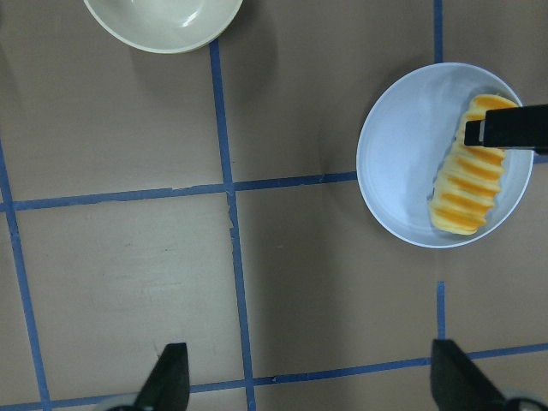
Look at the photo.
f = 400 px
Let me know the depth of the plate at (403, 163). Depth: 45.1 cm.
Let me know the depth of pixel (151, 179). Depth: 43.6 cm.
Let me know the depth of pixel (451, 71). Depth: 42.1 cm.
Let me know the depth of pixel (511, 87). Depth: 45.1 cm.
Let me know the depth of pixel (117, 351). Depth: 46.4 cm.
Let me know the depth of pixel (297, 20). Depth: 42.1 cm.
